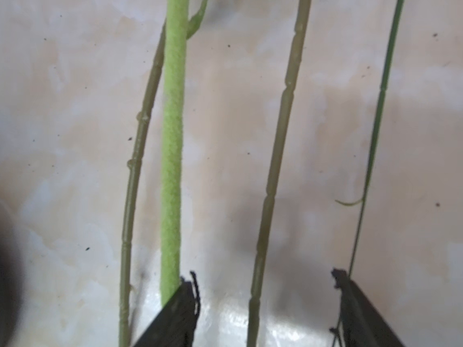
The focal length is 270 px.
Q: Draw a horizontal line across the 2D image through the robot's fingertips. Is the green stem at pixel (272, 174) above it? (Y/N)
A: Y
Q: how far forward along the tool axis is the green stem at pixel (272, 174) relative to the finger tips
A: 1.5 in
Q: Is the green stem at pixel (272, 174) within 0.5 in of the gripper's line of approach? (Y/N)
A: N
